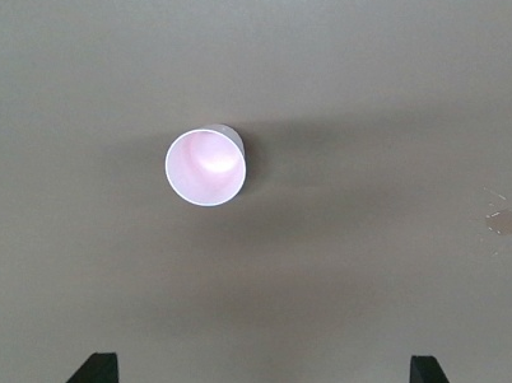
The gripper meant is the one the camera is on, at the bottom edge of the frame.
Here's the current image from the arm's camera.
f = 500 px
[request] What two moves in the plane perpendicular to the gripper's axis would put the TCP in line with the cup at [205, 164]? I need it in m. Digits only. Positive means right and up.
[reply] -0.090, 0.046
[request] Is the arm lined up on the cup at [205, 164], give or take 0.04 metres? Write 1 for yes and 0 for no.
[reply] 0
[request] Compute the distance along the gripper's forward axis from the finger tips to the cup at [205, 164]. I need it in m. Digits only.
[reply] 0.376
